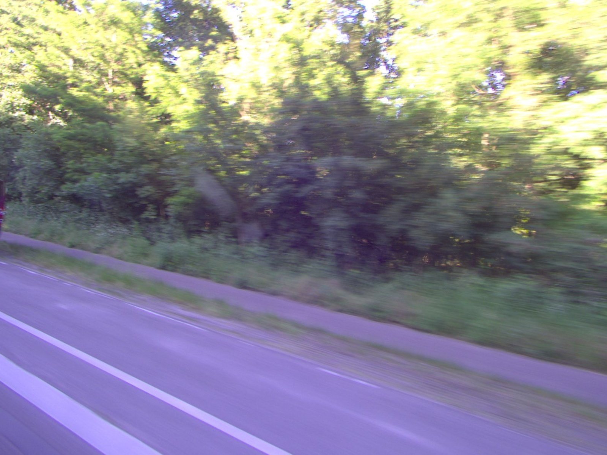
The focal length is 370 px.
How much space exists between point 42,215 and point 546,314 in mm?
23459

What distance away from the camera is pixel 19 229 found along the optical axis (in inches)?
675

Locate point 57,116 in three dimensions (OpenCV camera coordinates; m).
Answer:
(-15.10, -6.53, 22.86)

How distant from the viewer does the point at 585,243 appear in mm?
8270

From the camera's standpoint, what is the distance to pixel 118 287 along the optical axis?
326 inches

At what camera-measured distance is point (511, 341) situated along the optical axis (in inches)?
278

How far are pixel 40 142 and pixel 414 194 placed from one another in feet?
56.0

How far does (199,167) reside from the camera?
11.7 meters

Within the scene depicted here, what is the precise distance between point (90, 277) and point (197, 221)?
5139mm

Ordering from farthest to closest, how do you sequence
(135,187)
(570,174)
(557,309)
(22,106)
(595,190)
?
1. (22,106)
2. (135,187)
3. (595,190)
4. (570,174)
5. (557,309)

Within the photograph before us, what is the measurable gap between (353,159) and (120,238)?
9455 millimetres

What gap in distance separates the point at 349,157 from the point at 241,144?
4.36 m

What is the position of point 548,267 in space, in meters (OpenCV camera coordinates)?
(5.37, 0.84, 8.31)

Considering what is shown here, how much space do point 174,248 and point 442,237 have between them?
26.2 feet

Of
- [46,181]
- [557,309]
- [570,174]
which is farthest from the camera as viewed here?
[46,181]

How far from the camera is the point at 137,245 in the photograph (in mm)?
13133

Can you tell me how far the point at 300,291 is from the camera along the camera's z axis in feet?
31.3

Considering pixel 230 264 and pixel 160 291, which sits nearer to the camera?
pixel 160 291

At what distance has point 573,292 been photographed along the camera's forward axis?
825 centimetres

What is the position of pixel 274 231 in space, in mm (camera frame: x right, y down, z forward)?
(-983, 137, 12371)

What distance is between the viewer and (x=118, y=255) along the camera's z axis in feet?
43.0

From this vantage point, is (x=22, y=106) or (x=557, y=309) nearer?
(x=557, y=309)

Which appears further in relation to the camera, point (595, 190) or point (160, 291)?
point (595, 190)
